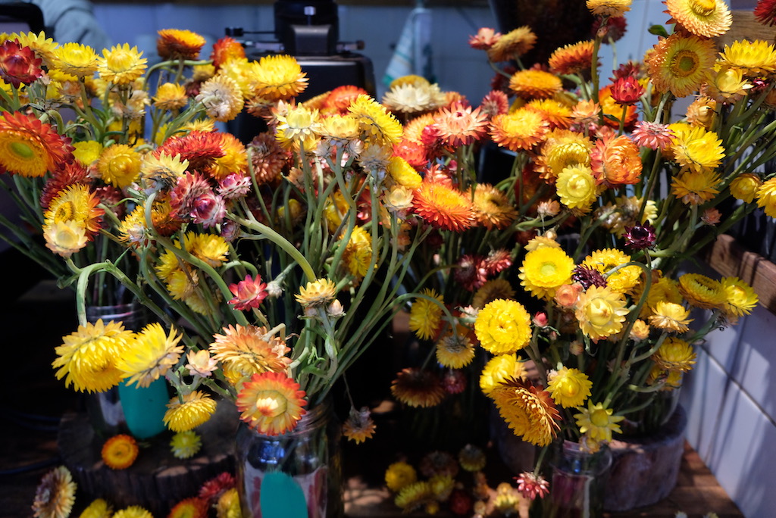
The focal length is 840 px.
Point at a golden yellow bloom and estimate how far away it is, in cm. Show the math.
Pixel: (250, 350)
Edge pixels: (211, 344), (290, 358)
Span in the image = √((290 − 211)² + (358 − 344)²) = 80 px
Actual span ≈ 6.5 cm
Distance from the camera = focal length × actual span / span in the image = 840 × 6.5 / 80 = 68.2 cm
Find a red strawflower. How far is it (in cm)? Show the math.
Pixel: (194, 149)
Edge pixels: (157, 149), (223, 149)
Span in the image = 223 − 157 = 66 px
Actual span ≈ 5.9 cm
Distance from the camera = focal length × actual span / span in the image = 840 × 5.9 / 66 = 75.1 cm
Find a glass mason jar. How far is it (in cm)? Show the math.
Pixel: (123, 396)
Edge pixels: (117, 304), (134, 436)
Span in the image = √((134 − 117)² + (436 − 304)²) = 133 px
Actual span ≈ 15.8 cm
Distance from the camera = focal length × actual span / span in the image = 840 × 15.8 / 133 = 99.8 cm
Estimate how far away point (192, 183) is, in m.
0.692
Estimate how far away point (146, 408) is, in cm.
99.4
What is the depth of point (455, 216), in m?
0.751
